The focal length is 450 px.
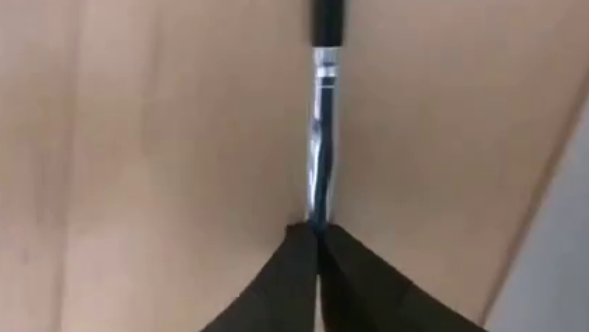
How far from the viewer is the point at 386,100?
9.9cm

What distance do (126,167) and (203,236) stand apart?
0.076 feet

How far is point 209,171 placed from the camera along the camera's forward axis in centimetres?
9.9

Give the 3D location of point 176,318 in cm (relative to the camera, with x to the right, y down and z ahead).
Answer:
(-3.0, 3.8, 11.1)

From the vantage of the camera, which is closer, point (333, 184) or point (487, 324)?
point (333, 184)

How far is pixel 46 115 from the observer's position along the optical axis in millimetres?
89

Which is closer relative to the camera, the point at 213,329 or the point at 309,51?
the point at 213,329

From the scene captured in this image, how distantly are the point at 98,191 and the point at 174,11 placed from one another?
0.134 ft

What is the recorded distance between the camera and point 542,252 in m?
0.12

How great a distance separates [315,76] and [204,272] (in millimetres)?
53

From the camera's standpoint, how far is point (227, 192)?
10.1 centimetres

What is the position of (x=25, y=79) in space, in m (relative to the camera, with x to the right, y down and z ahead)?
(-0.052, -0.017, 0.087)

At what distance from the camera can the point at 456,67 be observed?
0.324 ft

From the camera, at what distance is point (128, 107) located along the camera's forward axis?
0.09 m

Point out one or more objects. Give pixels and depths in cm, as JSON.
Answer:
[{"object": "paintbrush", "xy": [322, 93], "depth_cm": 9.5}]

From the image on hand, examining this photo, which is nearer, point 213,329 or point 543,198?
point 213,329

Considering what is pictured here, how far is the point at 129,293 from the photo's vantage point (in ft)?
0.35

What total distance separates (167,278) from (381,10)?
76mm
